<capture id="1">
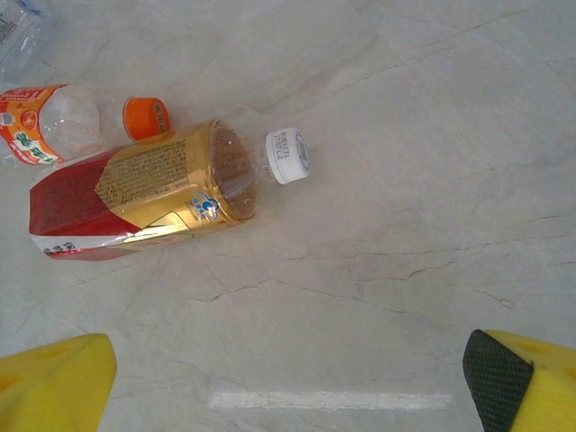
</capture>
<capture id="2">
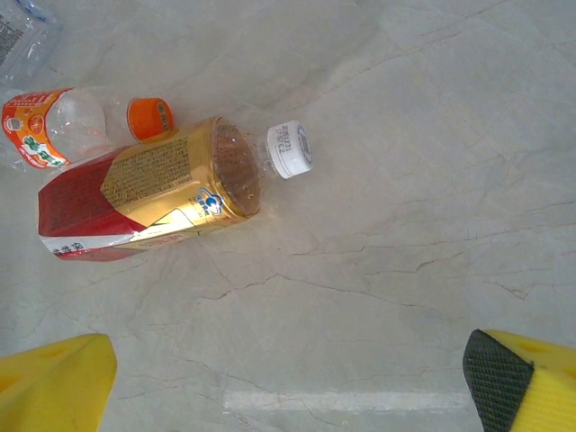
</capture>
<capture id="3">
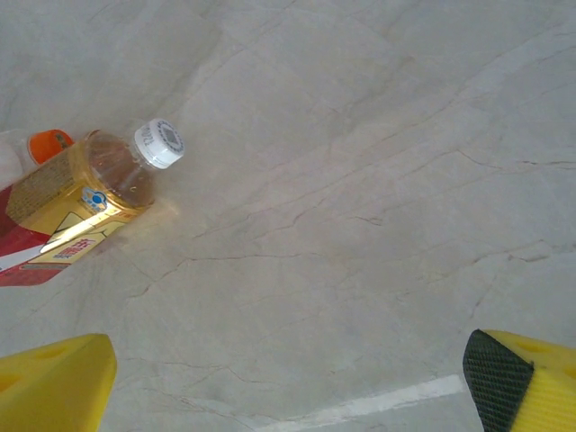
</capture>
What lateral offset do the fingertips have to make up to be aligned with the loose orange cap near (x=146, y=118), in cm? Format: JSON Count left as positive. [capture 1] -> {"left_cm": 9.6}
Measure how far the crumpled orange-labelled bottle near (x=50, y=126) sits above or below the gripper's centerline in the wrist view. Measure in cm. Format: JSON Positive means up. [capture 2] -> {"up_cm": 2.2}
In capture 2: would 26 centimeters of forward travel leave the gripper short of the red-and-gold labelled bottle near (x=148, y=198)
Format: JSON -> {"estimate": false}
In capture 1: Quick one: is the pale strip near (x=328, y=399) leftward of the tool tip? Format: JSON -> {"estimate": false}
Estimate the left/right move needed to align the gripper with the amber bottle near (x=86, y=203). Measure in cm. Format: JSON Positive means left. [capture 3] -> {"left_cm": 12.9}
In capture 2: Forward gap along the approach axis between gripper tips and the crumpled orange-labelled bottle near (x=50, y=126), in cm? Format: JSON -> {"estimate_cm": 17.5}
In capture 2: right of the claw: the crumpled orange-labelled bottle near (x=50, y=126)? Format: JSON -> {"estimate": false}
